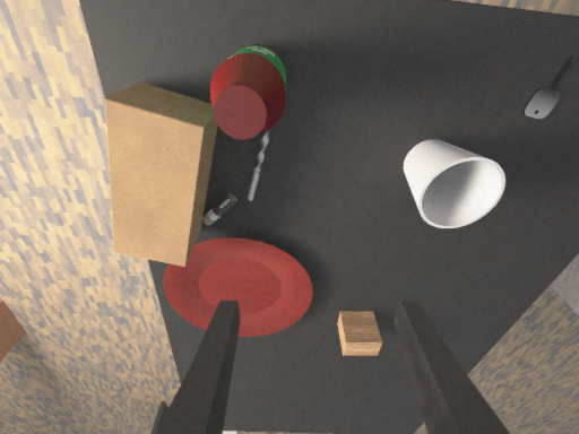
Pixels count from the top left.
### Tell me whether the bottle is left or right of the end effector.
left

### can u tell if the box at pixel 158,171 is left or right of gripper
left

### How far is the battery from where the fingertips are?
9.8 in

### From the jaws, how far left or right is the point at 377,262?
right by 4.5 in

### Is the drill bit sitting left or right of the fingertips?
left

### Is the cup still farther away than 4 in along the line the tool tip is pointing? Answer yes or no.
yes

